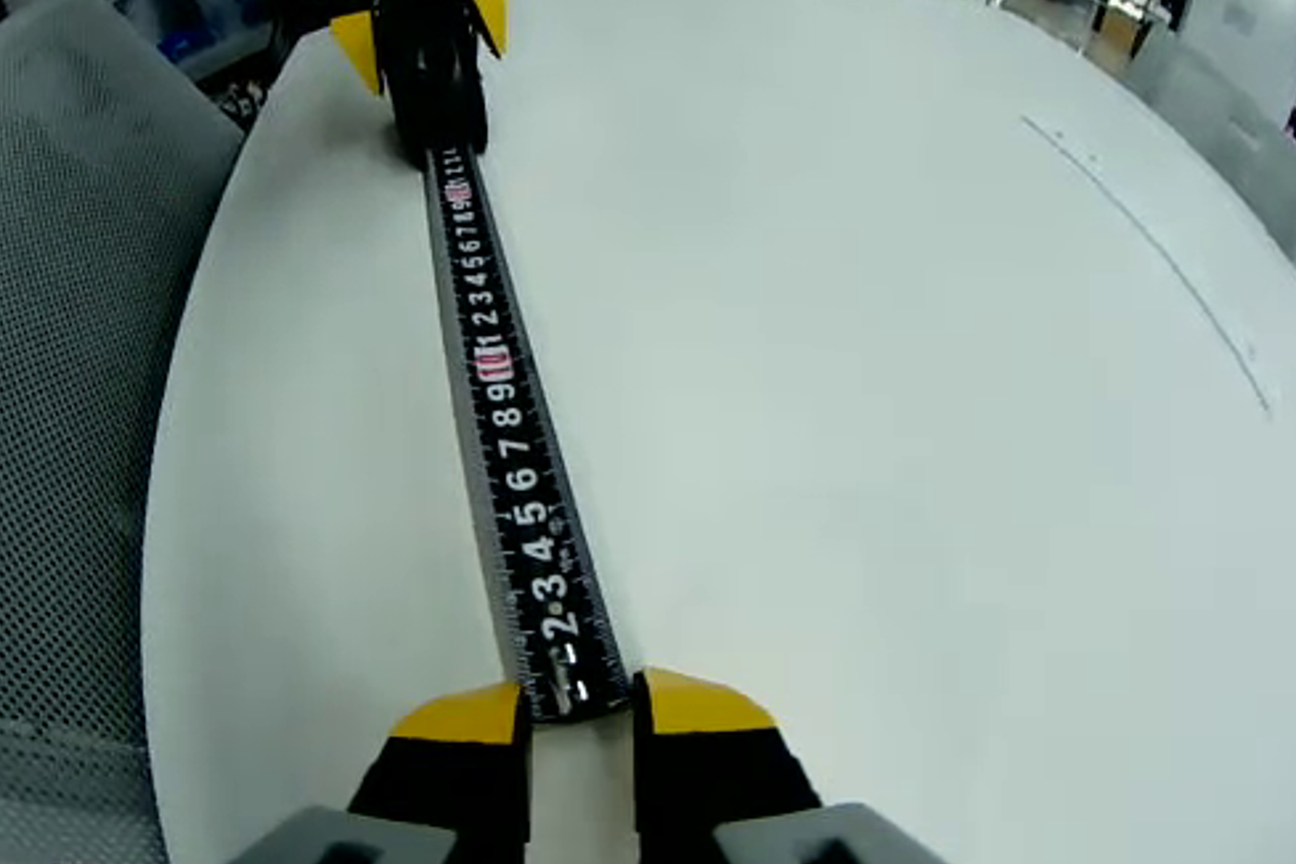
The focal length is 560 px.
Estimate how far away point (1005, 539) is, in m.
0.138
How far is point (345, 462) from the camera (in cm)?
16.5
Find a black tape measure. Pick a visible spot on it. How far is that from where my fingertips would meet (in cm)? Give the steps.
Where the fingertips would meet: at (604, 672), depth ≈ 12.5 cm
Black tape measure: at (557, 634), depth ≈ 12.1 cm
Forward = object depth - fingertip depth = 12.1 - 12.5 = -0.4 cm
Right of the fingertips ≈ -1.1 cm
Down from the fingertips ≈ -1.2 cm
Distance = √(forward² + right² + down²) = √((-0.4)² + (-1.1)² + (-1.2)²) = 1.7 cm
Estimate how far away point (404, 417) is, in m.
0.173
